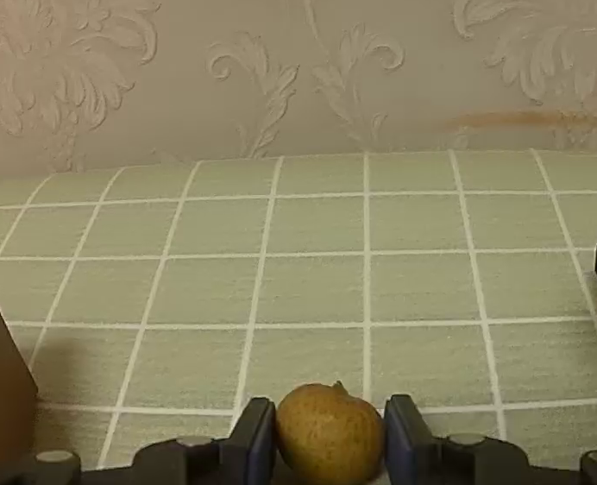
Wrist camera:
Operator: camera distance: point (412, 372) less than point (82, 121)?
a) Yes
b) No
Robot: a) Yes
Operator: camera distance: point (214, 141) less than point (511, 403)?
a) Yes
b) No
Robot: b) No
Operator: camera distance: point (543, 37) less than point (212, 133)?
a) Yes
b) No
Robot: a) Yes
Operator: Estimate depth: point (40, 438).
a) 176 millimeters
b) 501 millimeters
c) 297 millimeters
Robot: a) 176 millimeters
